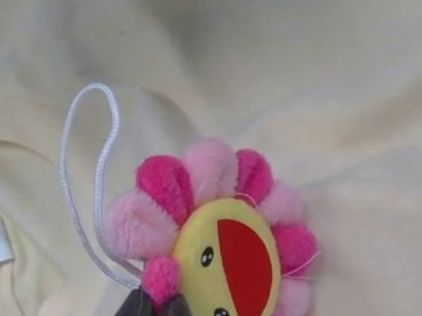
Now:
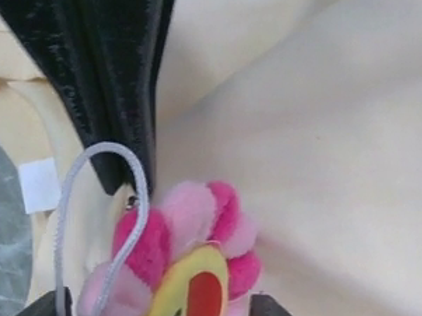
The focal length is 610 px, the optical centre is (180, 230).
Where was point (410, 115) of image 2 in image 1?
[289, 62]
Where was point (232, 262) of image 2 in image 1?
moved
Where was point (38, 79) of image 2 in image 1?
out of view
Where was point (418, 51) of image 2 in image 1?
out of view
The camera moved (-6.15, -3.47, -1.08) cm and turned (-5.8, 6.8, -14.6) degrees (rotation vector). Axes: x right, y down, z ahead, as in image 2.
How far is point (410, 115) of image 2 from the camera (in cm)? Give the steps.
In image 1: (289, 62)
Lens distortion: small
Corrected for the turn = (289, 62) rotated by (5.8, -6.8, 14.6) degrees = (265, 22)
Disparity in x = 265 - 410 = -145 px
Pixels from centre = 265 - 180 = 85 px
Depth = (focal length * move right - pixels from centre * move ahead) / disparity = (610 * (-6.15) - 85 * (-1.08)) / (-145) = (-3751.5 - (-91.8)) / (-145) = -3659.7 / (-145) = 25.2 cm
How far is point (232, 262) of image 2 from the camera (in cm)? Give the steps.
In image 1: it moved, so can't triangulate
Estimated depth ~ 17.0 cm
